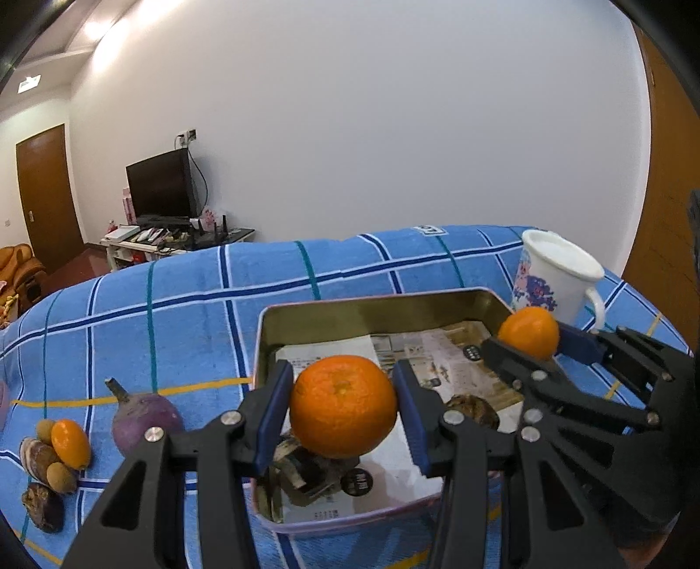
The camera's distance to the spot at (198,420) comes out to 6 inches.
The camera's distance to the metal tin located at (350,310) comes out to 8 inches.
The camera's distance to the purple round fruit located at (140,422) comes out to 4 inches.
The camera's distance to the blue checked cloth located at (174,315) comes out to 8 inches.
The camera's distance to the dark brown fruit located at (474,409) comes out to 6 inches.
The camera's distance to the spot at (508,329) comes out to 5 inches.
